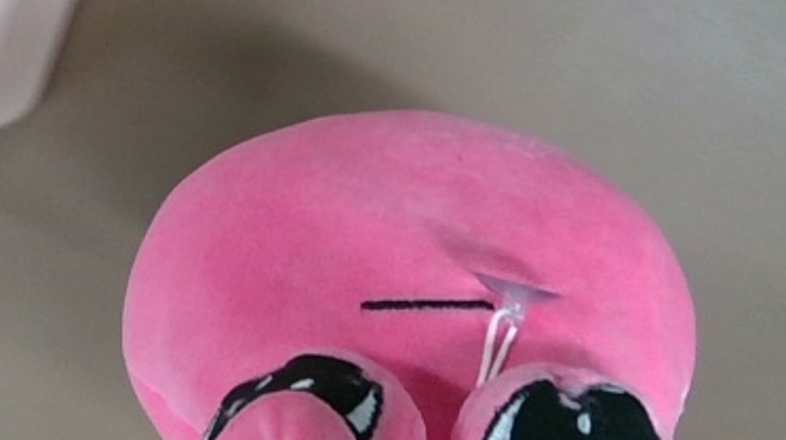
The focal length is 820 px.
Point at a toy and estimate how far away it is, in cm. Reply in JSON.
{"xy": [407, 297], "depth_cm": 20.5}
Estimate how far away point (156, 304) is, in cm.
22.0
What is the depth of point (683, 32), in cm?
51.8
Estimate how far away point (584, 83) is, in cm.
53.6
